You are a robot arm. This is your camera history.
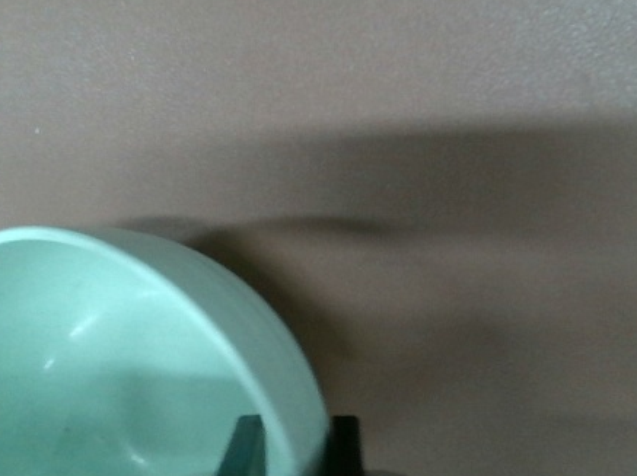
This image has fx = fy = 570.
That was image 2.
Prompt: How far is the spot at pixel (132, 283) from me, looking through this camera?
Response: 184 millimeters

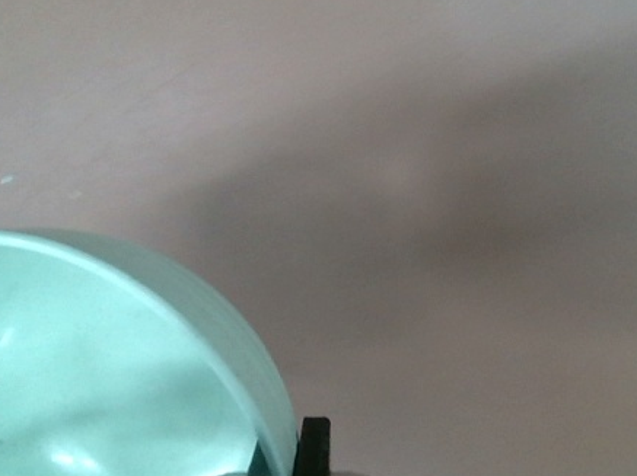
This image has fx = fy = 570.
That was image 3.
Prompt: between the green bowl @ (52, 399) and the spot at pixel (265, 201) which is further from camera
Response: the spot at pixel (265, 201)

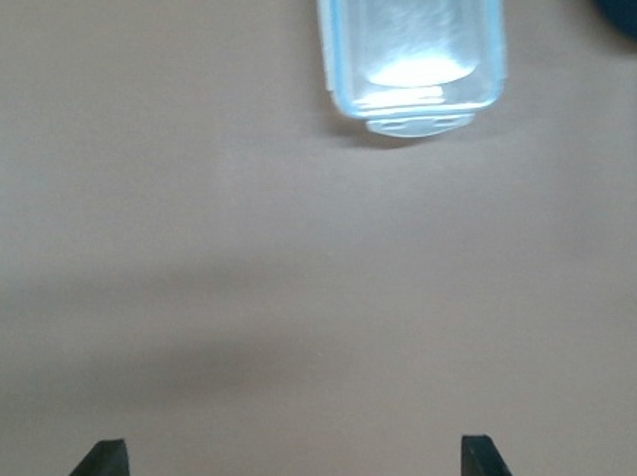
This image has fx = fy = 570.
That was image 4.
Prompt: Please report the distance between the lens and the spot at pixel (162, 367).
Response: 514 millimeters

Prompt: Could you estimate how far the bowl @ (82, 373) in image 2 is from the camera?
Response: 191 millimeters

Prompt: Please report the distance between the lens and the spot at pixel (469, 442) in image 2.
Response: 159 millimeters

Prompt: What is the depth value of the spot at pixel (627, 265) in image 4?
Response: 520 millimeters

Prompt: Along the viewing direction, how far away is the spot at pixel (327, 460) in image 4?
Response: 523 millimeters

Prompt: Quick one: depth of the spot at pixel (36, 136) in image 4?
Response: 497 millimeters

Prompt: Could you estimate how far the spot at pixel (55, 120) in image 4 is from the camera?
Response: 496 millimeters

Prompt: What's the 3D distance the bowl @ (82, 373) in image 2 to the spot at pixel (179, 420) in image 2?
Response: 36 millimeters

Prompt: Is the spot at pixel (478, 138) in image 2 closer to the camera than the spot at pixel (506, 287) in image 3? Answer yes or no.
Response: yes

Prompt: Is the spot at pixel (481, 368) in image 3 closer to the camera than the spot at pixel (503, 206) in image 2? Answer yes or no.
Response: no

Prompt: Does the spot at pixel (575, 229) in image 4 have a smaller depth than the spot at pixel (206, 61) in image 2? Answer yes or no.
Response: no

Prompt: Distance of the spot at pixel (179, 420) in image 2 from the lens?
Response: 191 millimeters

